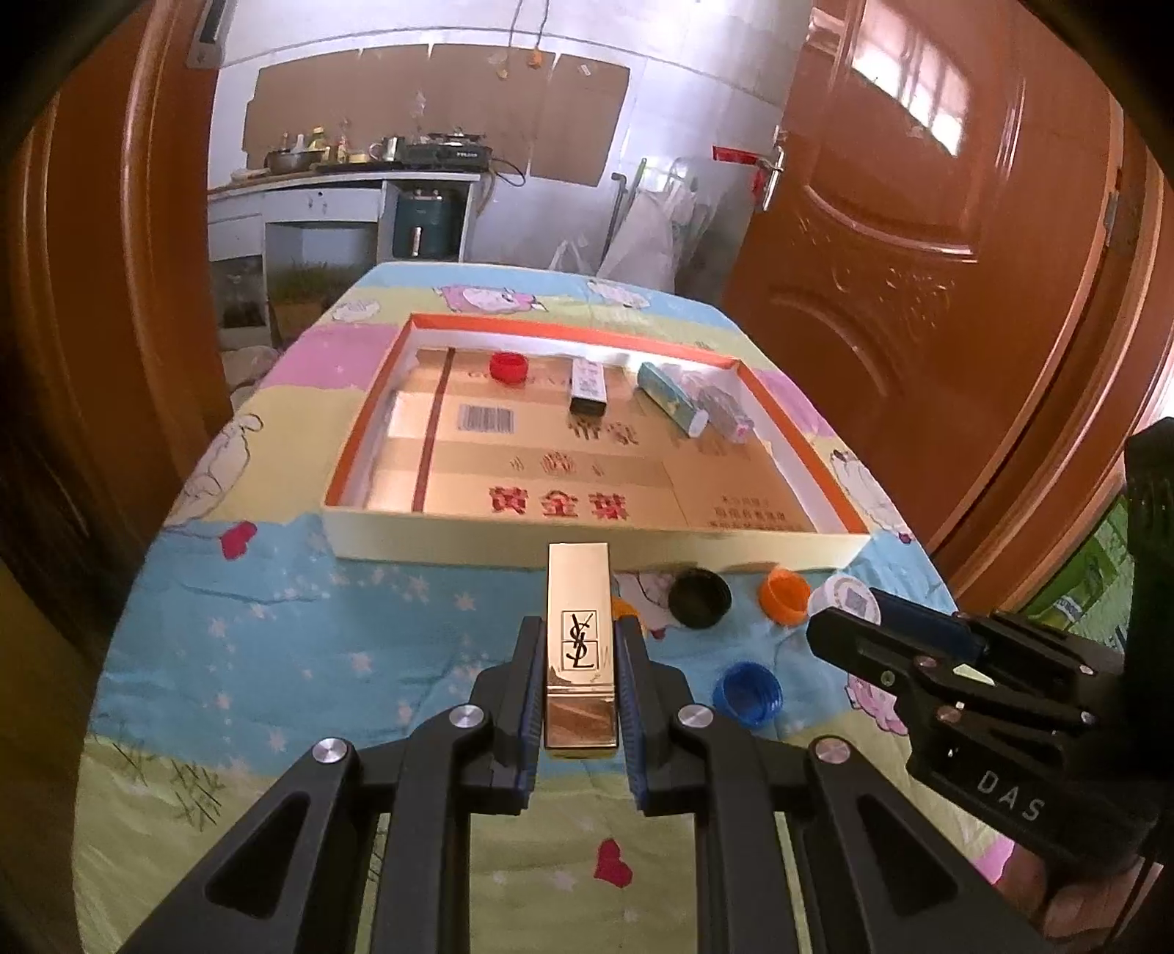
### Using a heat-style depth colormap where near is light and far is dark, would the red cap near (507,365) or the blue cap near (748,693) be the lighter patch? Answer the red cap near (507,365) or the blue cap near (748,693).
the blue cap

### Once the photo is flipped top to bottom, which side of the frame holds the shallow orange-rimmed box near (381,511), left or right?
left

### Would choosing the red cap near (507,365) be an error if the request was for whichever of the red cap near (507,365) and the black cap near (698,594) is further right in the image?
yes

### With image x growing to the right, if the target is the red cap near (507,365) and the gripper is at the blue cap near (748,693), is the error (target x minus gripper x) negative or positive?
negative

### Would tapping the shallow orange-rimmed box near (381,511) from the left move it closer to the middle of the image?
yes

